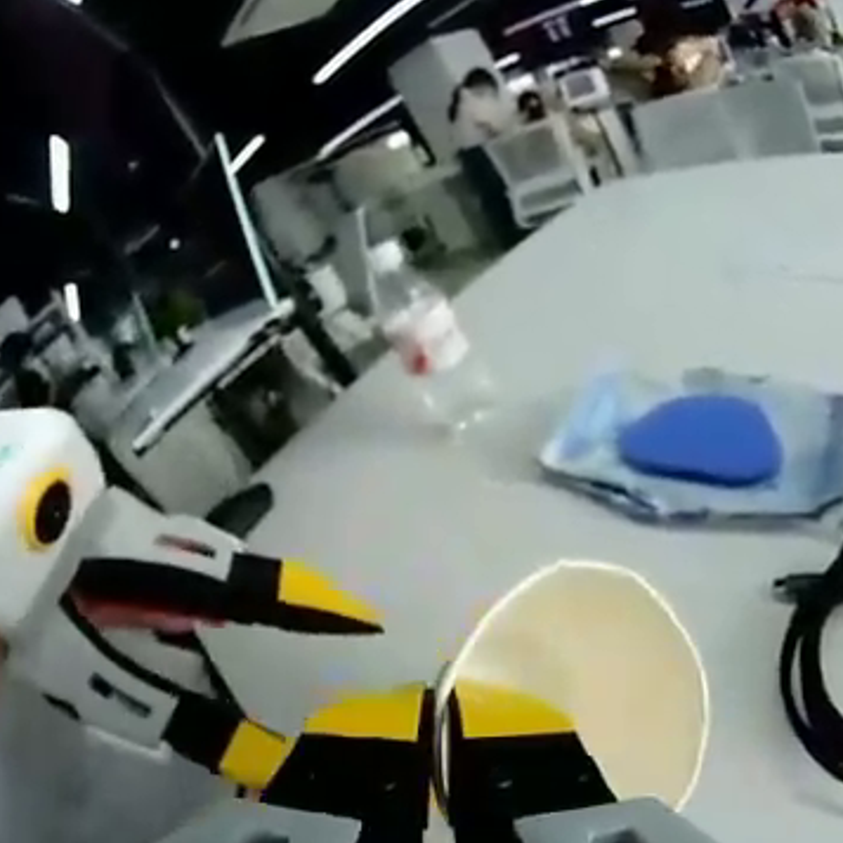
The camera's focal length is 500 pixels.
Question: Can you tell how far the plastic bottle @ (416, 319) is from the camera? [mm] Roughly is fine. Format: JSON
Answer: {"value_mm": 388}

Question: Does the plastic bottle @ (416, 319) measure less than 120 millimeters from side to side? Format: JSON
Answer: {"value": true}

